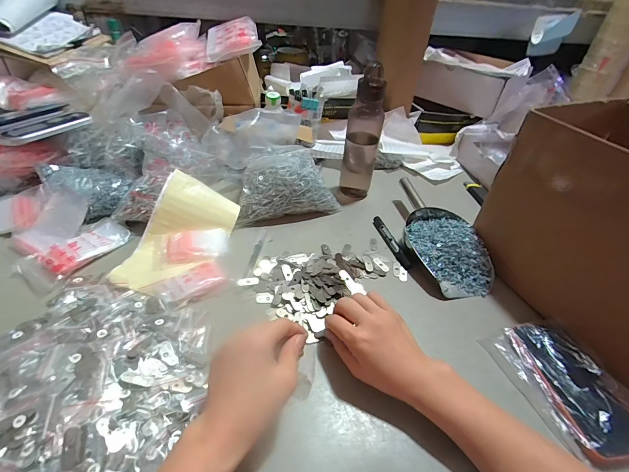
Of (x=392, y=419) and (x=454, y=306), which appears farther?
(x=454, y=306)

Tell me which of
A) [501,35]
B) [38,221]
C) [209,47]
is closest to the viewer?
[38,221]

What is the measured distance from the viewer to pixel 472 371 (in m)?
0.405

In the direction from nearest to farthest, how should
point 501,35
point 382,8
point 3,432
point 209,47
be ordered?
1. point 3,432
2. point 209,47
3. point 382,8
4. point 501,35

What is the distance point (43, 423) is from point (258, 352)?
0.214 metres

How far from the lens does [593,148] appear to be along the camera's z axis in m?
0.370

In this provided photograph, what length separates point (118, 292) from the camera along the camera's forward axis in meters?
0.432

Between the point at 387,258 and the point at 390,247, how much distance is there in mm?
26

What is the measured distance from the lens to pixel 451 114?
2.895ft

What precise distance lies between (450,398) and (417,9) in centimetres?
78.7

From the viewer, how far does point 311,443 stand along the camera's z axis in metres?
0.320

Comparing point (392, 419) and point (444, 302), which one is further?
point (444, 302)

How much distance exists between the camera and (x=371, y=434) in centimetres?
33.0

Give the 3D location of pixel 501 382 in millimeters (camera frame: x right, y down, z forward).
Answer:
(230, 181, 391)

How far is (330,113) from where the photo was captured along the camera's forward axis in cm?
88.3

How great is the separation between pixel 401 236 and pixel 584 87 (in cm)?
91.0

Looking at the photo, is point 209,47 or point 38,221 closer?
point 38,221

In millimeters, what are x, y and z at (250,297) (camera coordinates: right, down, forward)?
(-92, 89, 456)

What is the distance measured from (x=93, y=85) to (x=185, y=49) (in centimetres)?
20.7

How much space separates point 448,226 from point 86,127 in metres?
0.662

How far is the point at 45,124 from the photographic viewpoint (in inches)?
21.30

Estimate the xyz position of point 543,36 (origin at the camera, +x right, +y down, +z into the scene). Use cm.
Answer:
(65.0, -56.6, 90.5)

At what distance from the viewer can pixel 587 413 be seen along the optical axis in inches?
13.62
